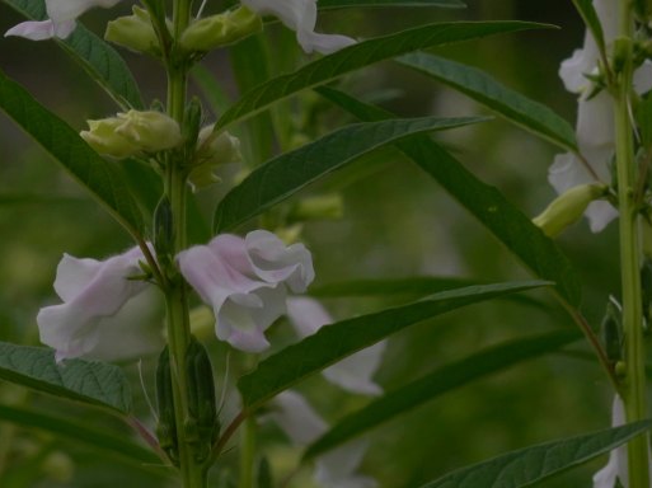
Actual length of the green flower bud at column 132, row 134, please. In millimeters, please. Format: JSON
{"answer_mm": 21}
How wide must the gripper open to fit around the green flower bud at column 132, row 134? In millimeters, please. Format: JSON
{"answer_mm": 9}
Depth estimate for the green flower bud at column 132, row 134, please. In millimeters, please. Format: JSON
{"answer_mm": 511}
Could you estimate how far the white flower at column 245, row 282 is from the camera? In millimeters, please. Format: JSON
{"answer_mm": 516}
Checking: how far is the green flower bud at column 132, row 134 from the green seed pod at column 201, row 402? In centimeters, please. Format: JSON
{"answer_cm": 6}
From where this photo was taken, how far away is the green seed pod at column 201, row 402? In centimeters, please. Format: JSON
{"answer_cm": 52}
